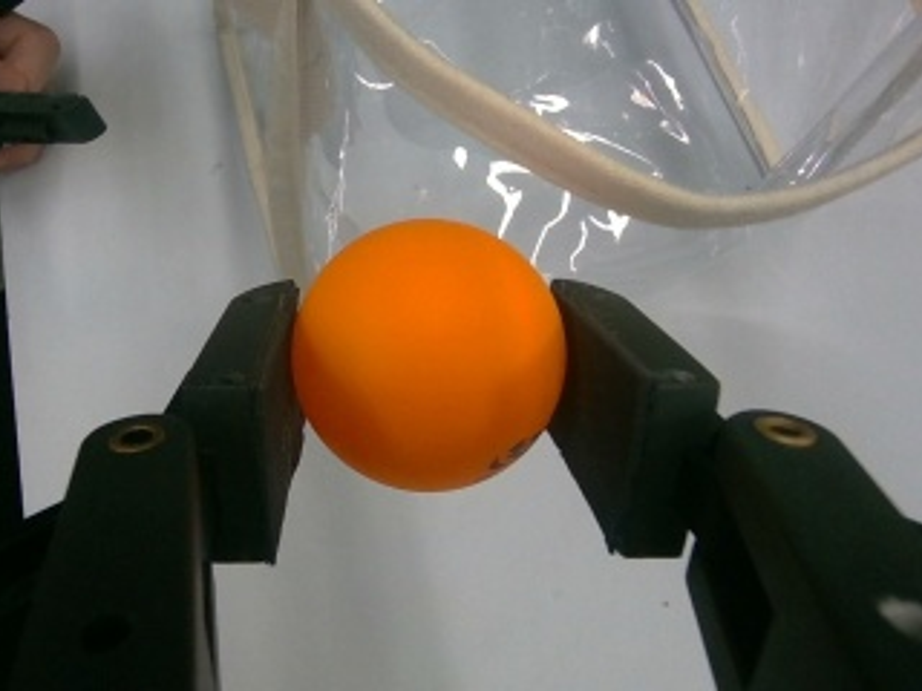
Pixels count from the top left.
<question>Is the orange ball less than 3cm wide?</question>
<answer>No.</answer>
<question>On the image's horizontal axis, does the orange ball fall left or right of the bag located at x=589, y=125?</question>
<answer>Left.</answer>
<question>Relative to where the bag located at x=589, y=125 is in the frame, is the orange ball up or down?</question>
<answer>Down.</answer>
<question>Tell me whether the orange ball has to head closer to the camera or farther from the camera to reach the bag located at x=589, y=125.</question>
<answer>Farther.</answer>
